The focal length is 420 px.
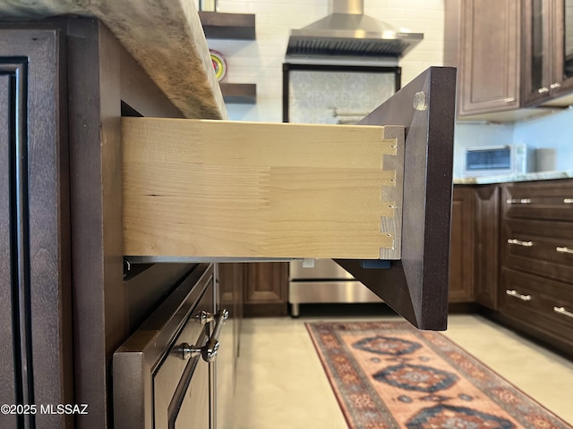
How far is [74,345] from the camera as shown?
1.23ft

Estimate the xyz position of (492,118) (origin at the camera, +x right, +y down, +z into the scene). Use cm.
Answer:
(148, -69, 298)

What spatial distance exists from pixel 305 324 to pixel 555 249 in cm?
133

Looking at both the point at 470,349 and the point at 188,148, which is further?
the point at 470,349

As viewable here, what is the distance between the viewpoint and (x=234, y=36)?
282 centimetres

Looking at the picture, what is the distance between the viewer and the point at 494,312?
8.26 feet

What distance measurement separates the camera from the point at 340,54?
2.91 metres

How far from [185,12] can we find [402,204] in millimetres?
288

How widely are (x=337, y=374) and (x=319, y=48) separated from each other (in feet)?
6.89

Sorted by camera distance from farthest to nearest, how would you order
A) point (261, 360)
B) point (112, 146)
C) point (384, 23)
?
point (384, 23) → point (261, 360) → point (112, 146)

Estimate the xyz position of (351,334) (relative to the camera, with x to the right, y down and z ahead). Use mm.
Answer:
(351, 650, 2248)

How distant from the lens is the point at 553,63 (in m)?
2.29

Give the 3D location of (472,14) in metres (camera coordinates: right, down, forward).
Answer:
(1.23, -1.32, 2.75)

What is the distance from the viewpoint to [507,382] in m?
1.66

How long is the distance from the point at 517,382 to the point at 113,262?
5.89 feet

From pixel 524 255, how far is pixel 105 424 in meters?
2.29

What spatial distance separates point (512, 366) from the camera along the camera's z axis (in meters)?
1.84

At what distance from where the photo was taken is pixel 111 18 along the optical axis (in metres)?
0.39

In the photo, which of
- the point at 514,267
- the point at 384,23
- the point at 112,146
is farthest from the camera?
the point at 384,23

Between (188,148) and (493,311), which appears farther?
(493,311)

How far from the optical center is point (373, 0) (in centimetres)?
304

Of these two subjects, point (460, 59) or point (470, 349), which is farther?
point (460, 59)

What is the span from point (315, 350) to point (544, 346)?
1.17 metres
